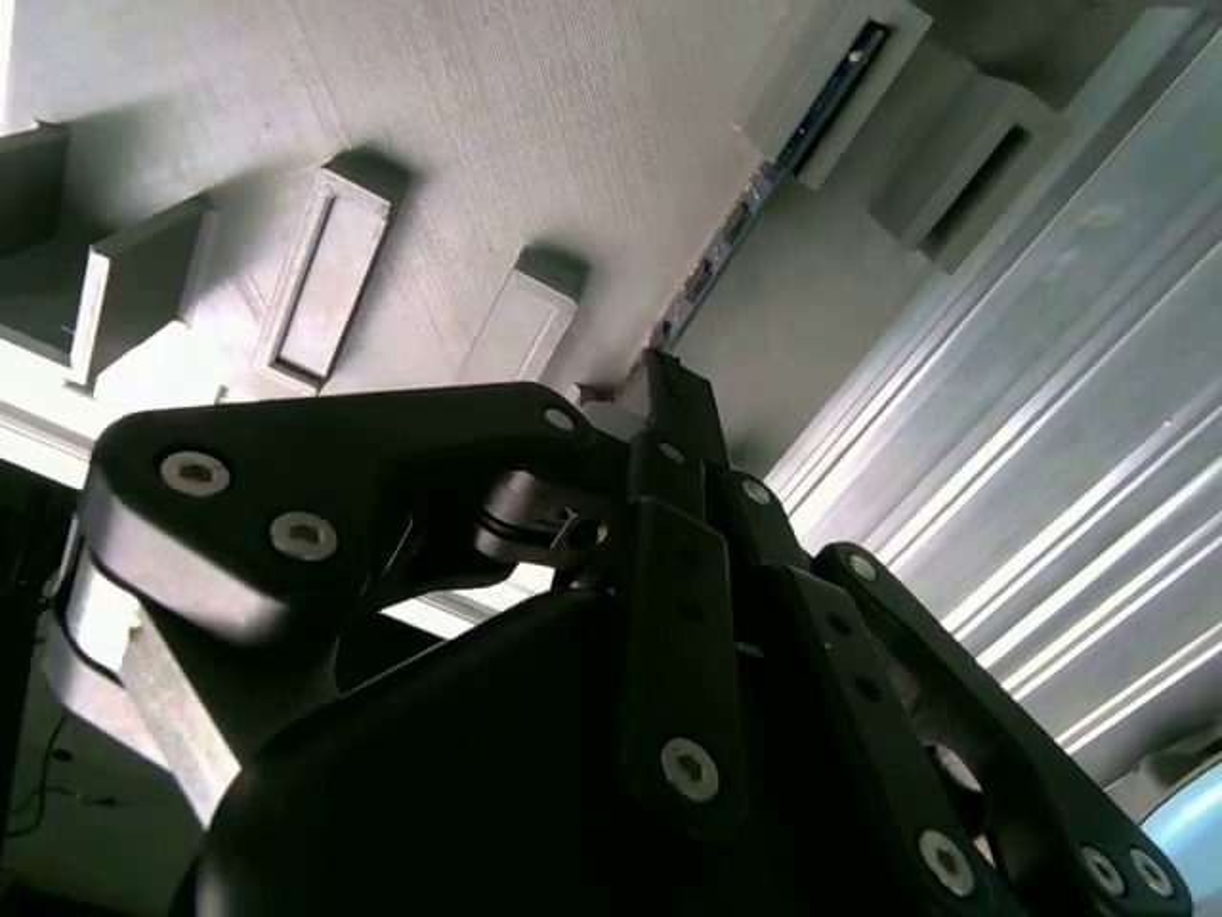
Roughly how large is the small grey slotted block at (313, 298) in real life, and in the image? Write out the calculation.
Real span ≈ 6.0 cm
Edge pixels: (279, 383), (370, 160)
Span in the image = √((370 - 279)² + (383 - 160)²) = 241 px
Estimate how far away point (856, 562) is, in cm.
12.6
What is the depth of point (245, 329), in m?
0.197
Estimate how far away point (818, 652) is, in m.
0.090
